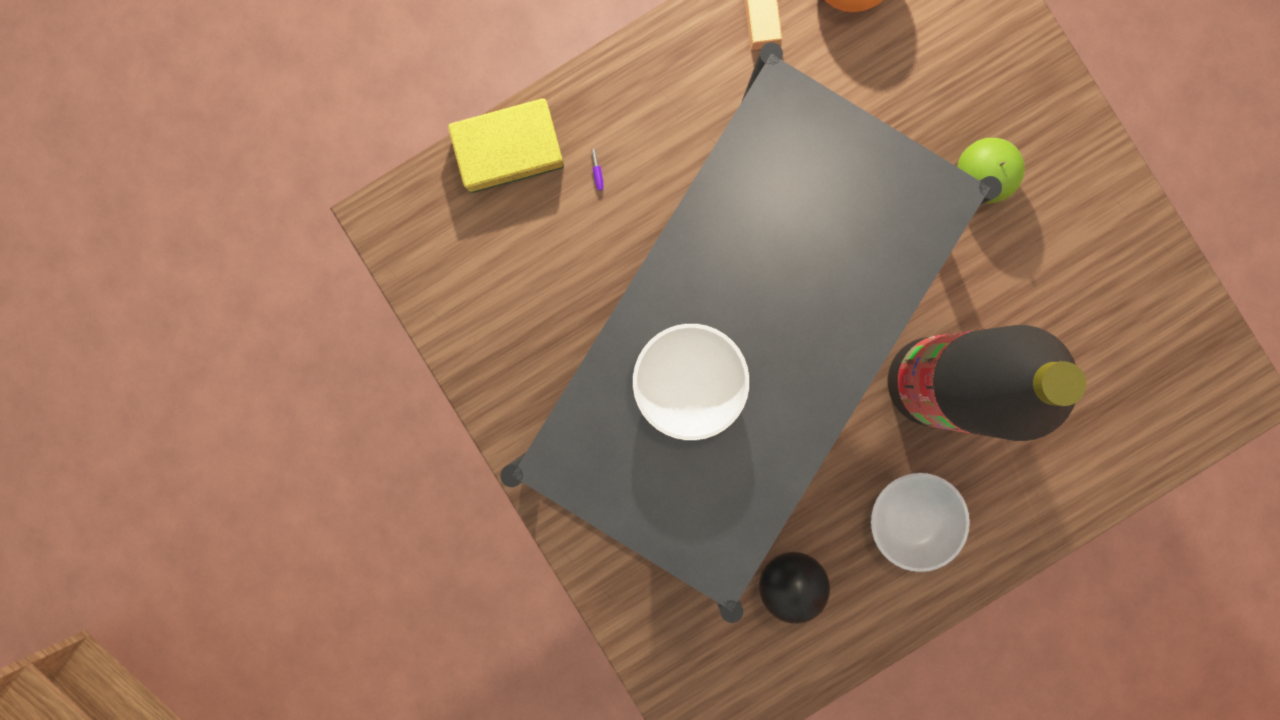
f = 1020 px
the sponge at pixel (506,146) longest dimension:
96 millimeters
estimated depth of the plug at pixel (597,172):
995 millimeters
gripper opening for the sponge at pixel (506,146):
69 millimeters
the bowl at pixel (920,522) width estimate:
91 millimeters
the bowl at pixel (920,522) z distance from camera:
994 millimeters
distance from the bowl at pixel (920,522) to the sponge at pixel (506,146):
541 millimeters
